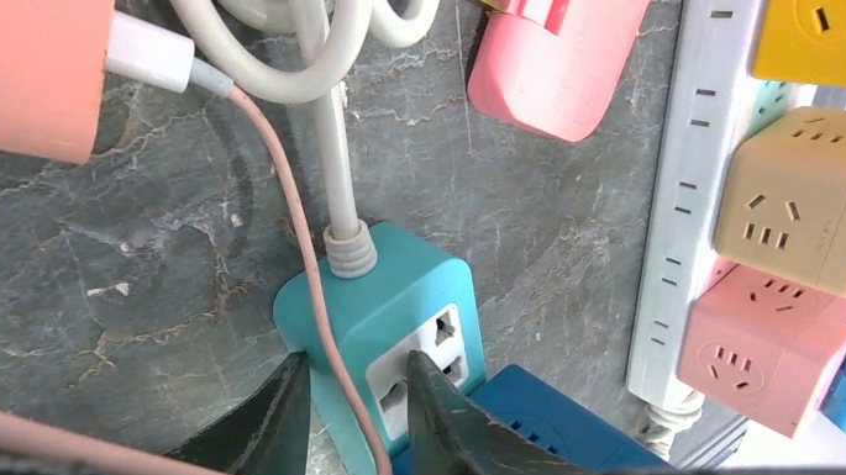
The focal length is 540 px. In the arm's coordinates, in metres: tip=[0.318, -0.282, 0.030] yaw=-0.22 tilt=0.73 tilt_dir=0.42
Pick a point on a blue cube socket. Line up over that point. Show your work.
Blue cube socket: pixel (411, 299)
Where the gripper would land: (357, 364)
Error right in the image ≈ 0.012 m
Error up in the image ≈ 0.020 m
Image right, in the arm's axes = (cos(yaw), sin(yaw)) = (cos(-0.22), sin(-0.22)) = (0.976, -0.218)
Image up, in the arm's axes = (-sin(yaw), cos(yaw)) = (0.218, 0.976)
Move = error right × image right + error up × image up = 0.012 × (0.976, -0.218) + 0.020 × (0.218, 0.976) = (0.016, 0.017) m
Target = tip + move = (0.318, -0.282) + (0.016, 0.017) = (0.334, -0.265) m
Length of the move = √(0.016² + 0.017²) = 0.023 m
Lined up before the move (within 0.02 m)? 0.023 ≥ 0.02, so no
